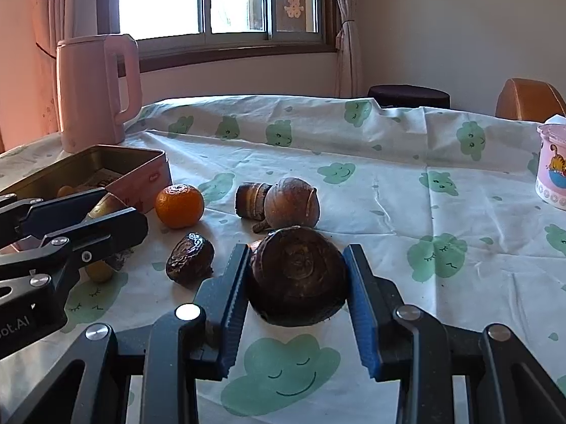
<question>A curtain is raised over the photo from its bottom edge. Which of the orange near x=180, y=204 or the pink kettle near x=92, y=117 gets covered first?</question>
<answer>the orange</answer>
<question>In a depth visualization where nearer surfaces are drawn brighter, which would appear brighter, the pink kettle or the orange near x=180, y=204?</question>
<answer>the orange</answer>
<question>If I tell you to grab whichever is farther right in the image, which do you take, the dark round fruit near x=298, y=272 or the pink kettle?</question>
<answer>the dark round fruit</answer>
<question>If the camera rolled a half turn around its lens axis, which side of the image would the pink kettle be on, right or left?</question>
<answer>right</answer>
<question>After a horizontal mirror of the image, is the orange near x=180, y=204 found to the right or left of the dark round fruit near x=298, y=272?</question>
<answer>right</answer>
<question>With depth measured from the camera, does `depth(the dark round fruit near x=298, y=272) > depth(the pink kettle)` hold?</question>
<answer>no</answer>
